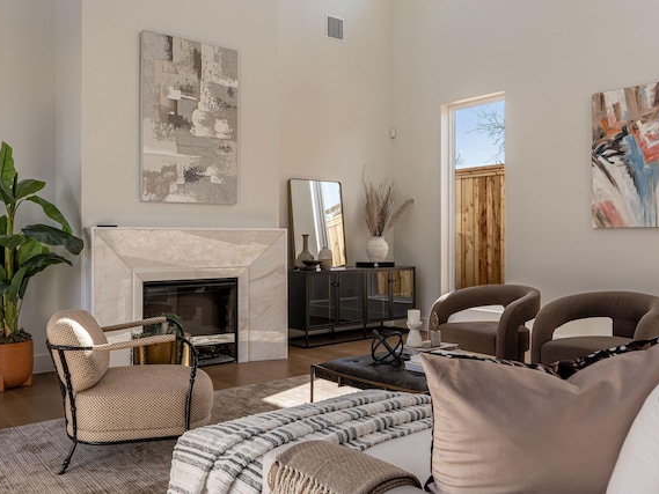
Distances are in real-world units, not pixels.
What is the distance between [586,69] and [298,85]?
2.90m

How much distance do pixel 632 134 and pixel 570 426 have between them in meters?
4.78

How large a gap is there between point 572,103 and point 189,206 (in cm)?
360

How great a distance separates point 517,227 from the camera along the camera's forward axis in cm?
614

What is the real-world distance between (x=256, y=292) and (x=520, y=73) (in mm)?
3370

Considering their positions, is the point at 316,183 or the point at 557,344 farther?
the point at 316,183

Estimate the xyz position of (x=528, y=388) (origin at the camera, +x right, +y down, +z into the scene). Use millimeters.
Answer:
(373, 264, 1149)

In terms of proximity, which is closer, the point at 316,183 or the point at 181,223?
the point at 181,223

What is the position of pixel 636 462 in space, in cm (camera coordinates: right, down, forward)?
(50, 35, 99)

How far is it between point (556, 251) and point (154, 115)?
382 cm

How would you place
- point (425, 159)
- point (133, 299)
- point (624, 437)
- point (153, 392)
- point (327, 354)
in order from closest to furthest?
point (624, 437) < point (153, 392) < point (133, 299) < point (327, 354) < point (425, 159)

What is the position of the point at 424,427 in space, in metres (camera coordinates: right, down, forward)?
(0.32, 0.61, 2.09)

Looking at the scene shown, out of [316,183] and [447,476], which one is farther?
[316,183]

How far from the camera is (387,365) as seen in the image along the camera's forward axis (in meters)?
3.46

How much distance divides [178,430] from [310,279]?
3.27 m

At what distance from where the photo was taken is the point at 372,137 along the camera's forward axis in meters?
7.35

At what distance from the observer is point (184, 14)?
516 centimetres

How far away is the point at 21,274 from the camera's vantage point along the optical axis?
4.36 m

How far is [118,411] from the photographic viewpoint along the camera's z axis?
2870mm

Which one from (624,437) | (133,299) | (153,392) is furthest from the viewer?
(133,299)

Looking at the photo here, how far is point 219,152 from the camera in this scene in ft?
17.5

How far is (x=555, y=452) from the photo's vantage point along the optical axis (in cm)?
110

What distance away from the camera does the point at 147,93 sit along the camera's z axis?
4.97 m
